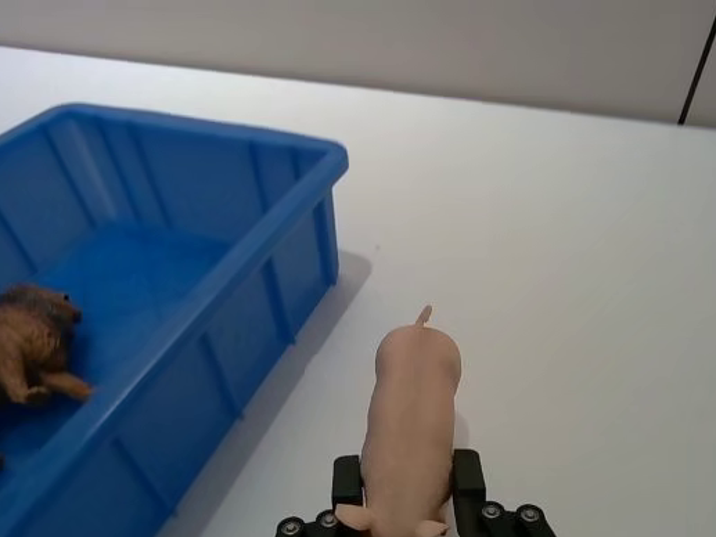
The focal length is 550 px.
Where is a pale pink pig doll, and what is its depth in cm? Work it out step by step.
Position in the image: (414, 400)
Edges: (364, 443), (451, 450)
Span in pixels = sqrt((451 - 364)^2 + (450 - 443)^2) = 87 px
Actual span: about 2.7 cm
Depth = focal length * actual span / span in pixels = 550 * 2.7 / 87 = 17.1 cm
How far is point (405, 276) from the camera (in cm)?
30.2
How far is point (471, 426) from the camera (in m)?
0.232
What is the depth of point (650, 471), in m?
0.215
